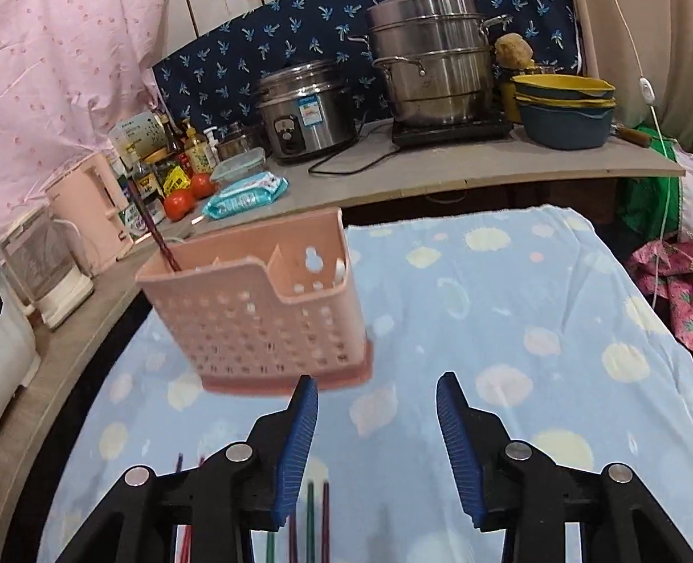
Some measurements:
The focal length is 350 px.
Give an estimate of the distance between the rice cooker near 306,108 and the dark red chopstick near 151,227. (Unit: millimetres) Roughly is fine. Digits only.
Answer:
640
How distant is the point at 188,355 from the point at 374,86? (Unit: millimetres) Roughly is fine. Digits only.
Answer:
1021
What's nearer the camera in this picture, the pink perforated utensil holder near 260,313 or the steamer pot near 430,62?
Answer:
pink perforated utensil holder
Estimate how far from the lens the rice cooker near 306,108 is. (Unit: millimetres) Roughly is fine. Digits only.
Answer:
817
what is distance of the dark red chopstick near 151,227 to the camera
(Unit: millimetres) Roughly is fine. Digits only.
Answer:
312
